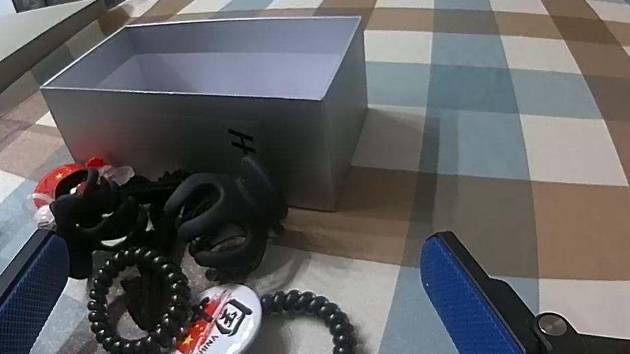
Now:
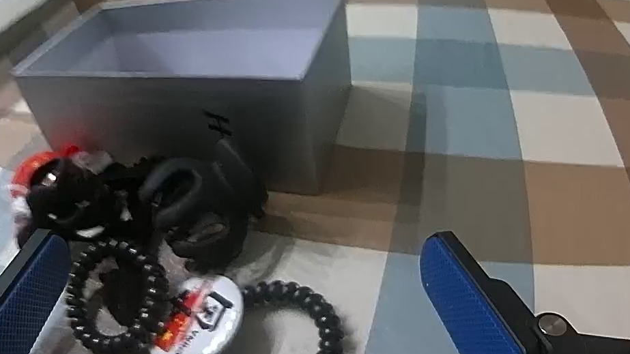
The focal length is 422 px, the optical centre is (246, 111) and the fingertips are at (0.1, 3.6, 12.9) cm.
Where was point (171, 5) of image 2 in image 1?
[193, 25]
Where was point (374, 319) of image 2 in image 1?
[386, 328]
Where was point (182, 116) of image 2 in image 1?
[206, 133]
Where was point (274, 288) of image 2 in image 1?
[291, 298]
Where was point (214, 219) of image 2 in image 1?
[235, 232]
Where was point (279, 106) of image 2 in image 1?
[299, 126]
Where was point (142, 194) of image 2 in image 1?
[167, 207]
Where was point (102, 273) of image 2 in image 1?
[124, 281]
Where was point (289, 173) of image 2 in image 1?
[308, 190]
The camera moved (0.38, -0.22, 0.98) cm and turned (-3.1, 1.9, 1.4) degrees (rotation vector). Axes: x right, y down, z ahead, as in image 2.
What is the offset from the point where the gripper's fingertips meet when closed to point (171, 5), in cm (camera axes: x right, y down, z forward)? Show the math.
Match in image 1: (193, 25)
Lens distortion: small
Corrected for the turn = (193, 25) rotated by (3.1, -1.9, -1.4) degrees = (176, 2)
Disparity in x = 176 - 171 = 5 px, too small to triangulate
Depth ~ 27.6 cm
Right of the camera ~ -5.1 cm
Down from the camera ~ -7.2 cm
Offset = (right, down, depth) - fingertips = (-5.1, -7.2, 27.6) - (0.1, 3.6, 12.9) = (-5.2, -10.8, 14.7) cm
Would closing now pinch that exact spot? no
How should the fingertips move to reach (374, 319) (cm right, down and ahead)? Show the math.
Match in image 1: (386, 328)
Lens distortion: too large to triangulate
Depth ~ 13.9 cm
Right of the camera ~ 4.8 cm
Down from the camera ~ 7.8 cm
Offset = (right, down, depth) - fingertips = (4.8, 7.8, 13.9) - (0.1, 3.6, 12.9) = (4.7, 4.2, 1.0) cm
Would closing now pinch that exact spot? no
